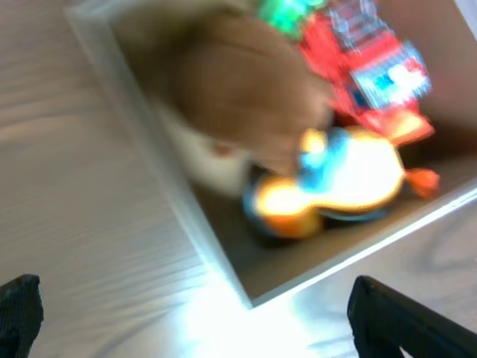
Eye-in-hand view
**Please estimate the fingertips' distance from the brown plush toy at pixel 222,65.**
approx. 14.6cm

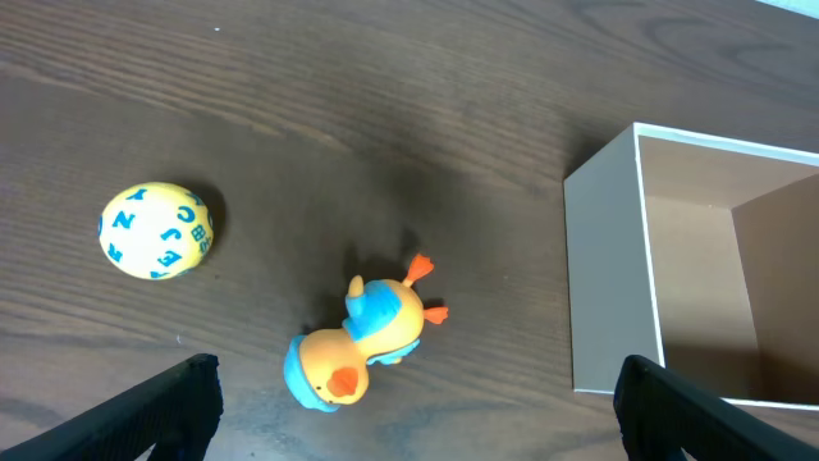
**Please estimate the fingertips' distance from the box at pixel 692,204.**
approx. 41.7cm

